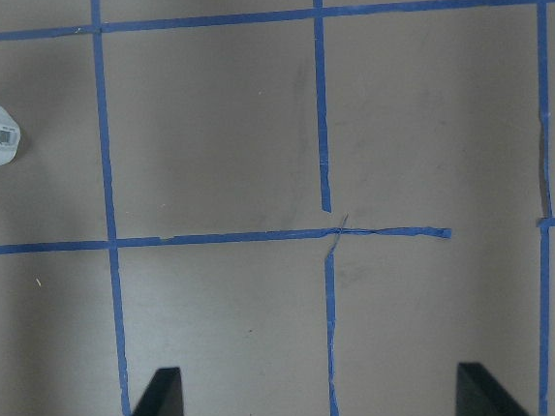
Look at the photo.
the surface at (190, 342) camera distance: 0.52 m
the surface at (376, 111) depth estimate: 0.49 m
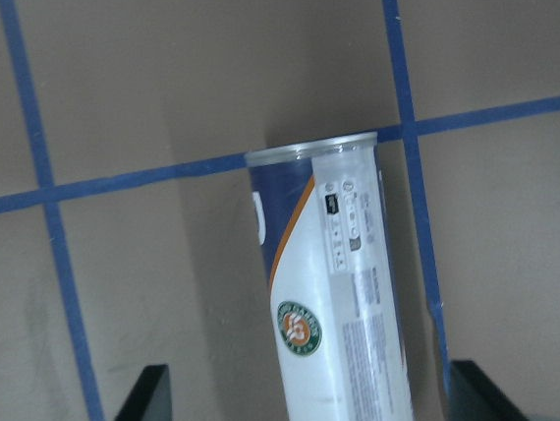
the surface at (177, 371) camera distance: 0.30 m
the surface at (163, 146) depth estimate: 0.29 m
